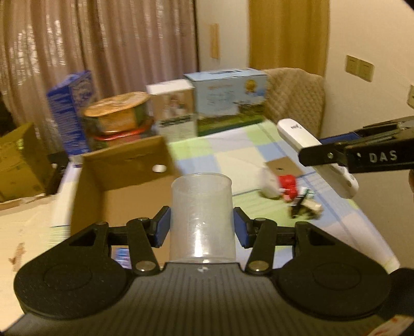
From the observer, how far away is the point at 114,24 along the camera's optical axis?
1061 mm

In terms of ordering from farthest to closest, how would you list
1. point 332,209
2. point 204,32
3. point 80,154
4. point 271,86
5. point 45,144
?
point 45,144 → point 204,32 → point 271,86 → point 80,154 → point 332,209

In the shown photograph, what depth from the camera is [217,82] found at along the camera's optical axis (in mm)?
571

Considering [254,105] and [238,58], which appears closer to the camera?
[254,105]

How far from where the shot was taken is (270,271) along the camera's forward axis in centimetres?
5.7

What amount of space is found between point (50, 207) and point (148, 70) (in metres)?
1.186

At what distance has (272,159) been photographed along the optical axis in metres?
0.558

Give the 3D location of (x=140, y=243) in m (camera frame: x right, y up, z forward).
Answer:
(-0.027, -0.034, 0.076)

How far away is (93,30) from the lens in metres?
0.982

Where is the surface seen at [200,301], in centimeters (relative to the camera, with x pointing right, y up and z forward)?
(-0.1, -3.9, 4.5)

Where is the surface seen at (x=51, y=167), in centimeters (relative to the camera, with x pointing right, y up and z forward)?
(-108.1, -2.8, 107.8)

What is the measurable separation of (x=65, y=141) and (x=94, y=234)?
57.4 cm

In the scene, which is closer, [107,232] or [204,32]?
[107,232]

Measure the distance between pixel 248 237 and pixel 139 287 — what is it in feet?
0.227

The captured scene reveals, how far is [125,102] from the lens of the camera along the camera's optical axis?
0.518 m

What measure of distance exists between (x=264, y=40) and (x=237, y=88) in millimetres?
310

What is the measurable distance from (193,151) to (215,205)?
0.480 meters

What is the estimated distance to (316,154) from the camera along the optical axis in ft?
0.473

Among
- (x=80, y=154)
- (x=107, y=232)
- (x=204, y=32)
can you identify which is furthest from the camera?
(x=204, y=32)

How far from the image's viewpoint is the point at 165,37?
1205 mm

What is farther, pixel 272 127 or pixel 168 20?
pixel 168 20

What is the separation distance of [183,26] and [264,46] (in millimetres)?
891

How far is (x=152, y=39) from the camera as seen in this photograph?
47.31 inches
